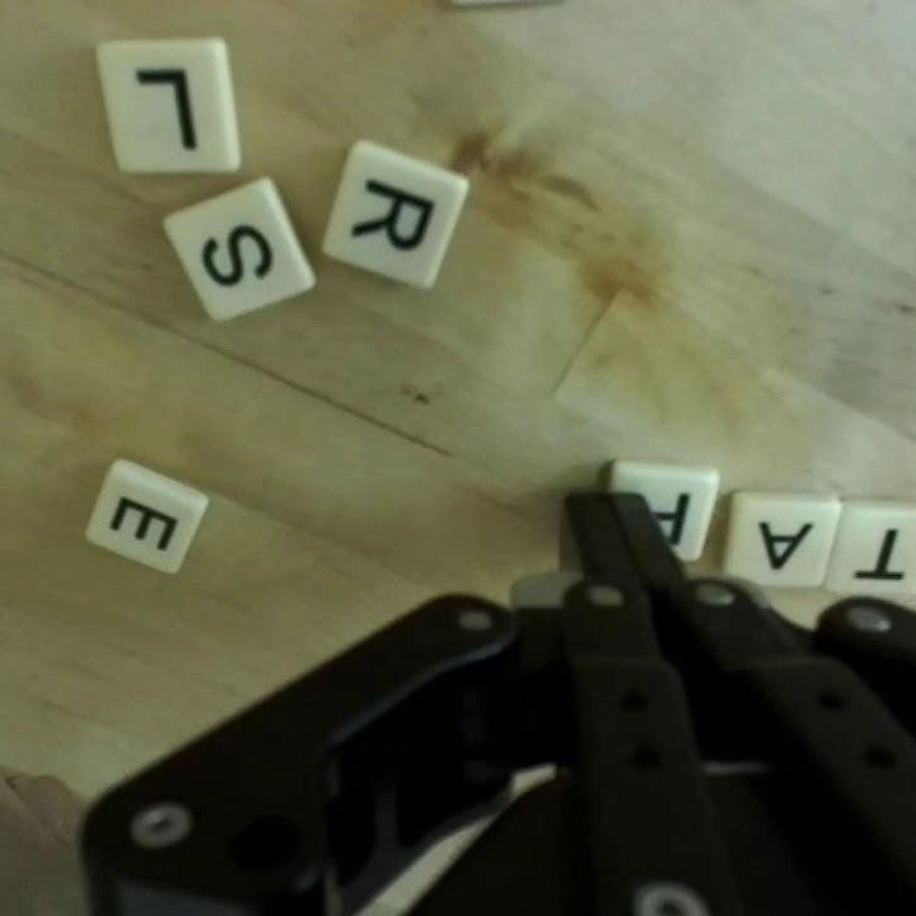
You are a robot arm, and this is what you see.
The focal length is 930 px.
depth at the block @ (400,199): 144 mm
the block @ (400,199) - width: 19 mm
